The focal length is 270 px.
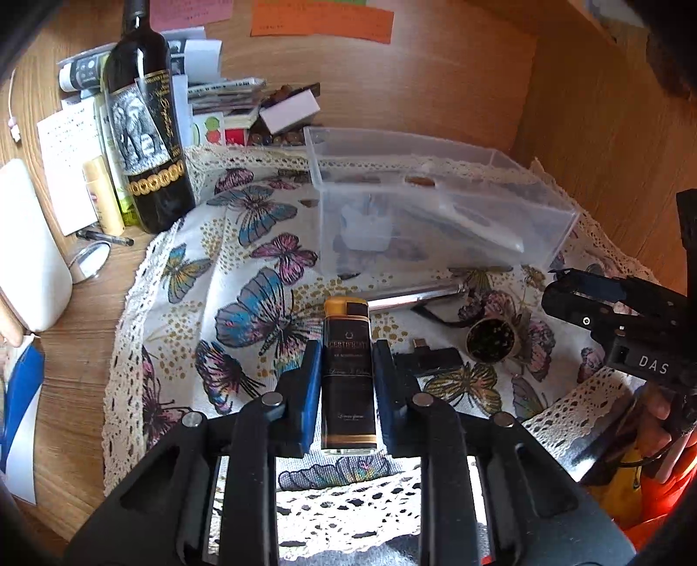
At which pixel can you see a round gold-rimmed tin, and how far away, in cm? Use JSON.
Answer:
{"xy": [492, 340], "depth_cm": 14.8}

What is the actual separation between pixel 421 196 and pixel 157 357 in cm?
19.0

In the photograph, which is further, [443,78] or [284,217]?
[443,78]

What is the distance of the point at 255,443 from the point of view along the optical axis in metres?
0.06

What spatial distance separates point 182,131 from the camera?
0.21 metres

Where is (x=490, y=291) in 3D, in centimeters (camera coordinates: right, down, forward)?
(11.8, 0.9, 20.0)

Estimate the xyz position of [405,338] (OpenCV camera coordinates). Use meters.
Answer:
(0.036, 0.036, 0.163)

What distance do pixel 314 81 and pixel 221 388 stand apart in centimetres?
40.1

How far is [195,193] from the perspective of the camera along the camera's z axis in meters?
0.27

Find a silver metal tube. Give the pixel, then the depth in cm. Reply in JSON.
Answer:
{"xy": [418, 296], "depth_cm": 17.9}

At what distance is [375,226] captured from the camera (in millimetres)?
169

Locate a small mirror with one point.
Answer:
(89, 263)

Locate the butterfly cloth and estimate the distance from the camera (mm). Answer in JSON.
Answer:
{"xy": [244, 269], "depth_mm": 190}

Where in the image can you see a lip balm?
(103,195)

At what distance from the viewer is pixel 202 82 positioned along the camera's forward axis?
0.684 ft

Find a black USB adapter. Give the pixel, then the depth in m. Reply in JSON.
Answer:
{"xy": [429, 357], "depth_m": 0.149}

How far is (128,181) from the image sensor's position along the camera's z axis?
178mm

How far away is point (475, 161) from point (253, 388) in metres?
0.36

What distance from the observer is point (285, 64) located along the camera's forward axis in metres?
0.28

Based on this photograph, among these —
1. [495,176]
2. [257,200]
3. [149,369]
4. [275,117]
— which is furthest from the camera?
[495,176]

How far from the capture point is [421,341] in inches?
6.27

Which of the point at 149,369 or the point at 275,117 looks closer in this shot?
the point at 149,369

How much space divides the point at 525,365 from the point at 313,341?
146 millimetres
